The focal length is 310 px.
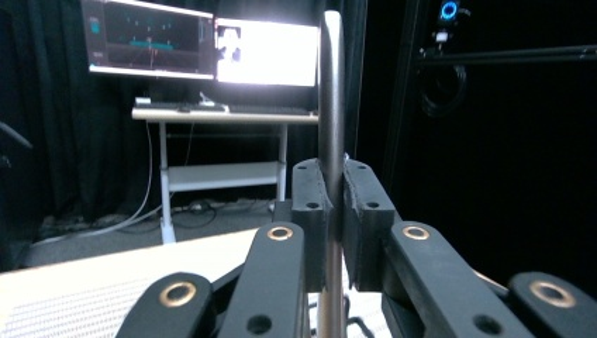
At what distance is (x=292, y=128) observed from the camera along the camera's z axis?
2.285 metres

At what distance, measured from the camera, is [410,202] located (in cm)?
156.7

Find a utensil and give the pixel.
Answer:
(331, 106)

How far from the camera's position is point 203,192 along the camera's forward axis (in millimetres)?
2155

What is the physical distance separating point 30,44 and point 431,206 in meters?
2.121

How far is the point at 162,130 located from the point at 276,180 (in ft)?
2.556

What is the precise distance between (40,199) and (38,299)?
1.613 meters

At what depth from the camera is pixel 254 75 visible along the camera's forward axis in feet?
5.929

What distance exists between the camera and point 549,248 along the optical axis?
101.2cm

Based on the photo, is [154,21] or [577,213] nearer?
[577,213]

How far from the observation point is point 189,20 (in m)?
1.603

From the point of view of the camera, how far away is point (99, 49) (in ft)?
4.753

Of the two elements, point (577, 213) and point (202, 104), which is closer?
point (577, 213)

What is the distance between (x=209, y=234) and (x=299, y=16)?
1.543 metres

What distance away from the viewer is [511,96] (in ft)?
3.637

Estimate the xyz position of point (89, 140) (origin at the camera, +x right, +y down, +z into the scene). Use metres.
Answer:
(-1.177, -0.166, 1.703)

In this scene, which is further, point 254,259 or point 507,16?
point 507,16

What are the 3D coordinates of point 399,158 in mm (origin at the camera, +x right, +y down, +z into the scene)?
(493, -56, 1506)
